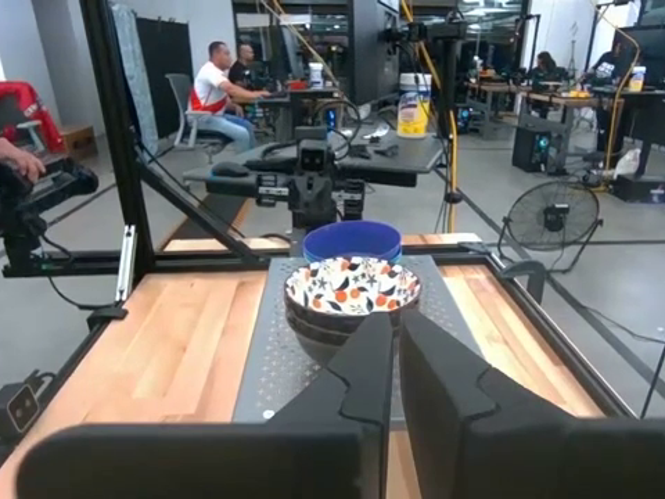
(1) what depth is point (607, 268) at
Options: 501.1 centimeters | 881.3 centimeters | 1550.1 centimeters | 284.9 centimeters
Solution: 284.9 centimeters
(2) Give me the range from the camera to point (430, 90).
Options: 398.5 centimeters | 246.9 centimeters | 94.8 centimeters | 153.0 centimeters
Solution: 153.0 centimeters
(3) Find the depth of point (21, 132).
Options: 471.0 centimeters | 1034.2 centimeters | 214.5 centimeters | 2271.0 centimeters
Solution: 471.0 centimeters
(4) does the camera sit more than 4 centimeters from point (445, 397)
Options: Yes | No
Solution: Yes
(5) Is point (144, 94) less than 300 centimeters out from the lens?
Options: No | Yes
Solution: No
